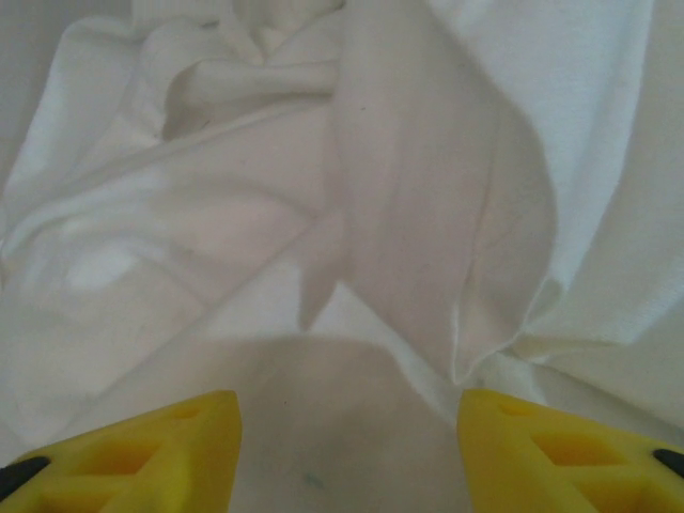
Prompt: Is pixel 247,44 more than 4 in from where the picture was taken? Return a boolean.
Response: true

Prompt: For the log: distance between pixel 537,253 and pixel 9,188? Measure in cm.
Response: 32.2 cm

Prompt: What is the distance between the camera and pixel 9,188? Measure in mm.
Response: 269 mm

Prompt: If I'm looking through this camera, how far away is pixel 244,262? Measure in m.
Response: 0.141 m

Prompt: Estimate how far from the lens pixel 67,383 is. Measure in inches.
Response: 5.5 in

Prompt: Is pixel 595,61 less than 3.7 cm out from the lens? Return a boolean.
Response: false

